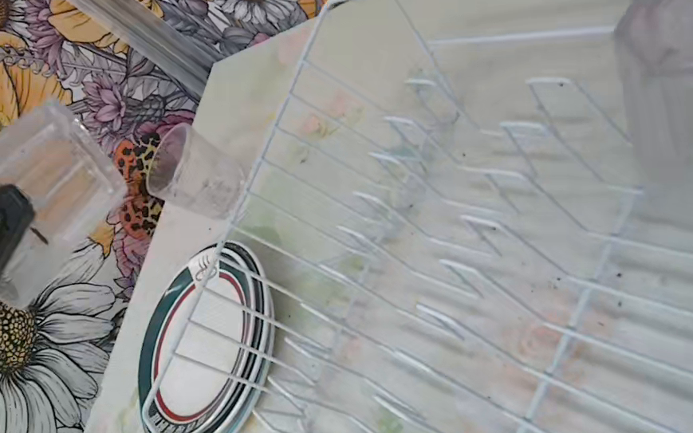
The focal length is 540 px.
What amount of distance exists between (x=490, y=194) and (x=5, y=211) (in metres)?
0.314

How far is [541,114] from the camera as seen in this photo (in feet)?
1.359

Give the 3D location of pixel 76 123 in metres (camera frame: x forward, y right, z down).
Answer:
(0.272, -0.148, -0.048)

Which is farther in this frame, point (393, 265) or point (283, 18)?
point (283, 18)

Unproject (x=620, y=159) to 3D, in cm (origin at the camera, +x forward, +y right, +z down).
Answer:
(36.8, 15.1, -2.9)

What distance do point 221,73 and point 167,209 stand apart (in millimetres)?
202

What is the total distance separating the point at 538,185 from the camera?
1.258 feet

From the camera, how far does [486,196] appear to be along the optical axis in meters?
0.413

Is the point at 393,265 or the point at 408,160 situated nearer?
the point at 393,265

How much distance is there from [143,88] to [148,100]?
0.73 inches

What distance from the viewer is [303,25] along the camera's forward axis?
2.196 ft

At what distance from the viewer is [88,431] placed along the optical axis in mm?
628

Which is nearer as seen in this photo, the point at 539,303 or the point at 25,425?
the point at 539,303

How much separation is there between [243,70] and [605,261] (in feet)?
1.713

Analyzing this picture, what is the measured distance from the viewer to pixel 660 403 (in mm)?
302

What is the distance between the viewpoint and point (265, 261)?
53.7 cm

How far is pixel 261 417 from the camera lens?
0.436 metres
